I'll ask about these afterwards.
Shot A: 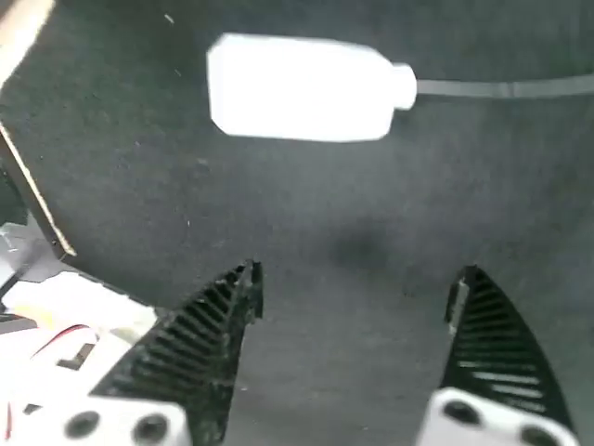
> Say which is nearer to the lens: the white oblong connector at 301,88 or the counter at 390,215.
white oblong connector
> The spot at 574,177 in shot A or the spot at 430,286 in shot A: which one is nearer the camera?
spot at 574,177 in shot A
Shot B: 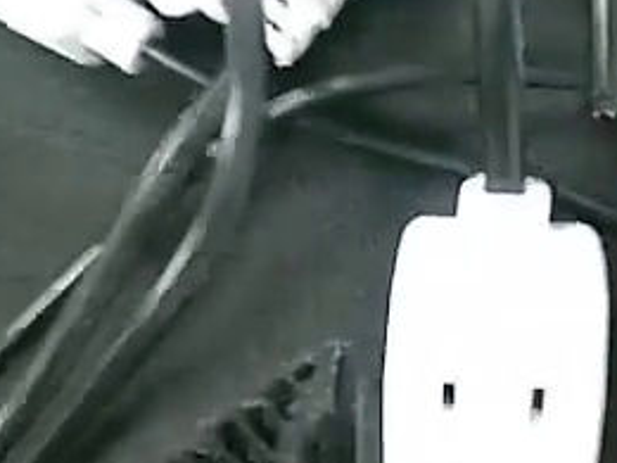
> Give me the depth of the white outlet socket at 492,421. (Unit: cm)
11
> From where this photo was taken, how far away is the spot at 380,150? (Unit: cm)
18
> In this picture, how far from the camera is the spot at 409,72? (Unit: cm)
17
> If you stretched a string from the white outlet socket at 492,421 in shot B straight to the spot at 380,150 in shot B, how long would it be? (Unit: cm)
7
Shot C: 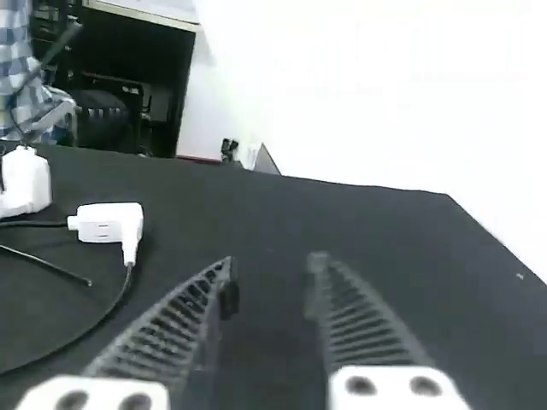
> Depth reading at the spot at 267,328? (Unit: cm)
29
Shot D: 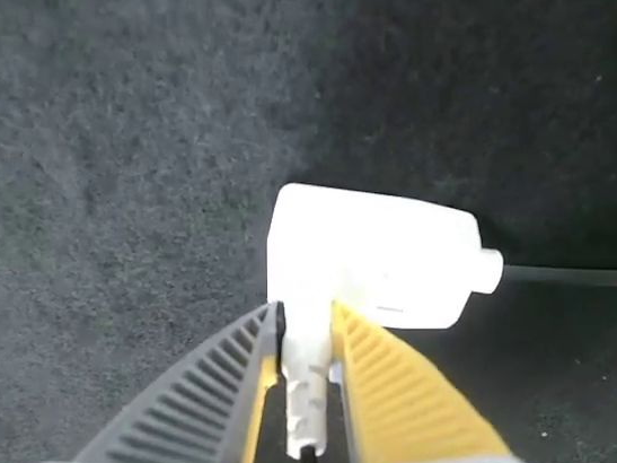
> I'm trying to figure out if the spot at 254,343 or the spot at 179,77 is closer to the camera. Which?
spot at 254,343
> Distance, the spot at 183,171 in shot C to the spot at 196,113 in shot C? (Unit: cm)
112
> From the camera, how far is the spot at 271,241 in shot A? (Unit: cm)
19
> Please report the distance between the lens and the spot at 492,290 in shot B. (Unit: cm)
12
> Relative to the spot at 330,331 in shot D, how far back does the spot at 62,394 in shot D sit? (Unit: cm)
10
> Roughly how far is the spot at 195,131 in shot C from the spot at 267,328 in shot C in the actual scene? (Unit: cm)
133
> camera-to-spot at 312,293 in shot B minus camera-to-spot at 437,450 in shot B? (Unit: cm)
6
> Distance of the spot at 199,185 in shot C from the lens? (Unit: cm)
42
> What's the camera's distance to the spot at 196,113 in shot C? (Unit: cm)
150
